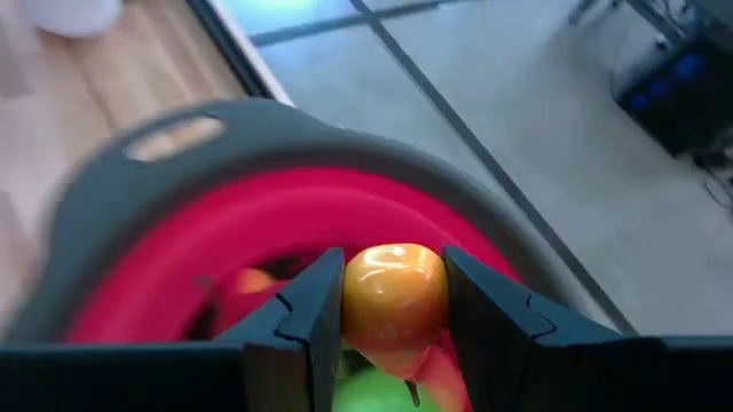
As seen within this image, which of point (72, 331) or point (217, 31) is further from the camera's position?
point (217, 31)

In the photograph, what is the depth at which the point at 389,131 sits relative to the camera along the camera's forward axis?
1.571m

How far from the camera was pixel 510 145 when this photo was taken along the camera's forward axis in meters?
1.726

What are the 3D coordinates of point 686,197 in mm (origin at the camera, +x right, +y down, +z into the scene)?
(1662, -39, 1891)

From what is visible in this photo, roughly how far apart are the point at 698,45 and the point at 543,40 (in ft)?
2.391

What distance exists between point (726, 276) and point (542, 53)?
1.438 m

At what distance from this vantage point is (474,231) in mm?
172

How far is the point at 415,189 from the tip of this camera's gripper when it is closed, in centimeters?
7.0

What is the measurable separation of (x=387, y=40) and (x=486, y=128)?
25.62 inches

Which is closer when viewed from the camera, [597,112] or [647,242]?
[647,242]

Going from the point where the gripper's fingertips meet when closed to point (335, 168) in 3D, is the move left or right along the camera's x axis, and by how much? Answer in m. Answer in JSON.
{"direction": "left", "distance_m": 0.023}

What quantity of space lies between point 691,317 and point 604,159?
78.4cm

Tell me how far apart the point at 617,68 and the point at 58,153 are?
281.4 cm

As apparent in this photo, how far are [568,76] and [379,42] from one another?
1.136m

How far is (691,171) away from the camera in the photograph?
2.001 m

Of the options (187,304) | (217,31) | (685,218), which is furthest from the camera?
(685,218)

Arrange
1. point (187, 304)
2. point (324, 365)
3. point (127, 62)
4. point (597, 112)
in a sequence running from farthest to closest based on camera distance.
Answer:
point (597, 112)
point (127, 62)
point (187, 304)
point (324, 365)

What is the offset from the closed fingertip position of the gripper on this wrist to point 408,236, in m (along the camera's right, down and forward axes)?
(0.012, -0.003, 0.072)

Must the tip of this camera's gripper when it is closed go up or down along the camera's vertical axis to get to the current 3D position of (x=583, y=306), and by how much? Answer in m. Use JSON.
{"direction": "down", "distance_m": 0.023}

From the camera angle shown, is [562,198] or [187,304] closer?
[187,304]

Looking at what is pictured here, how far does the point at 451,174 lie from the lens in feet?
0.547

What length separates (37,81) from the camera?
0.361 metres

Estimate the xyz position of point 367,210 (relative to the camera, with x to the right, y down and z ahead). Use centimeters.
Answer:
(0.2, 0.2, 17.8)

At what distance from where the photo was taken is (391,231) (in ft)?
0.594

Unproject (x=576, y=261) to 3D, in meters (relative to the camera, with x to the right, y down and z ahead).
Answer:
(0.877, 0.231, 1.518)

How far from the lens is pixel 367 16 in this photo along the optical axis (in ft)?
6.171

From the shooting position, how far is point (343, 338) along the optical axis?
10.0cm
